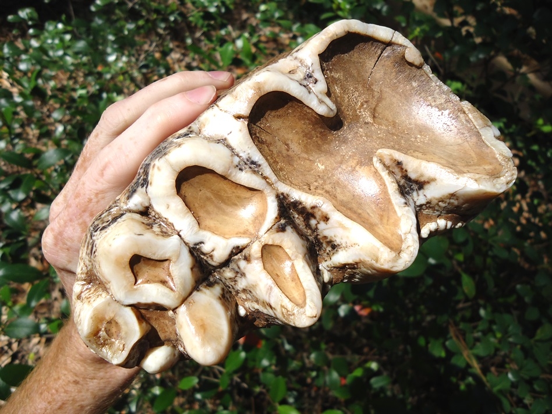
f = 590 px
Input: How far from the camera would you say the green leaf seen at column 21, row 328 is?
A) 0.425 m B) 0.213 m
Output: A) 0.425 m
